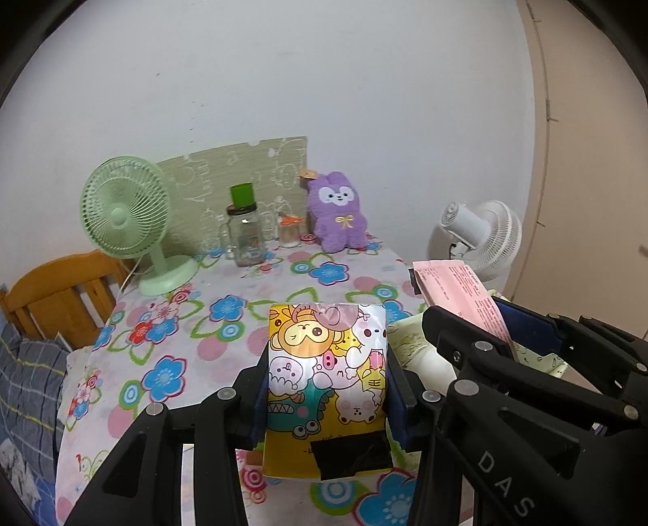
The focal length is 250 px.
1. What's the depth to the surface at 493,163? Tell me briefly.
The surface at 493,163 is at a depth of 77.7 centimetres.
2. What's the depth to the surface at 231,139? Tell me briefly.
The surface at 231,139 is at a depth of 53.2 centimetres.
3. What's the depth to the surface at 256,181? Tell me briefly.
The surface at 256,181 is at a depth of 61.4 centimetres.
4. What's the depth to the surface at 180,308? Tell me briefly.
The surface at 180,308 is at a depth of 44.5 centimetres.
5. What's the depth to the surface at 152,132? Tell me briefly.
The surface at 152,132 is at a depth of 44.2 centimetres.
